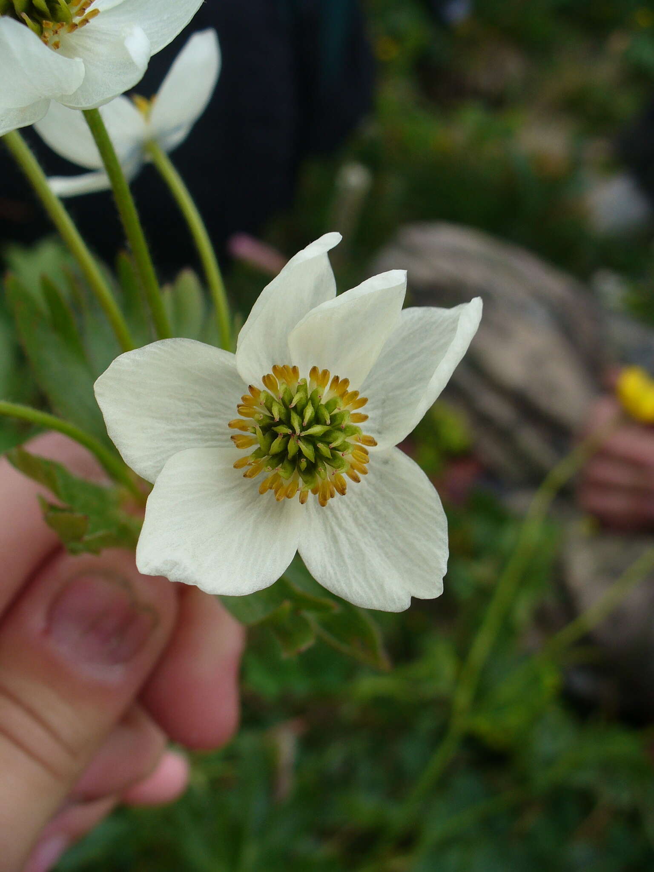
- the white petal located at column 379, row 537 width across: 0.7in
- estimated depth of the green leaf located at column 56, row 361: 6.3in
